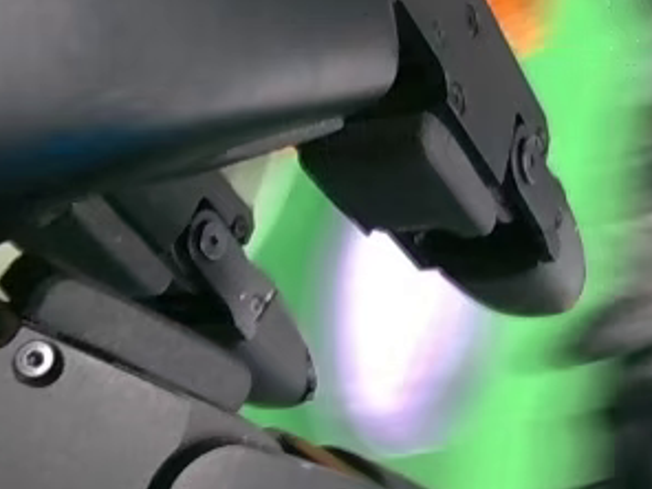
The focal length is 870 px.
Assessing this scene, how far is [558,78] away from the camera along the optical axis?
83.3cm

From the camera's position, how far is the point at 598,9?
913 mm

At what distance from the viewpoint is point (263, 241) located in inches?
18.84

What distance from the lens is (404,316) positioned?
627 millimetres

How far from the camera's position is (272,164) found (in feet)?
1.569

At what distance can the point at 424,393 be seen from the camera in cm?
66.8

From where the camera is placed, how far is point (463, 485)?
763 mm

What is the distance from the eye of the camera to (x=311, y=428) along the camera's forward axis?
0.540 meters

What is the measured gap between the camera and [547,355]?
2.977 feet
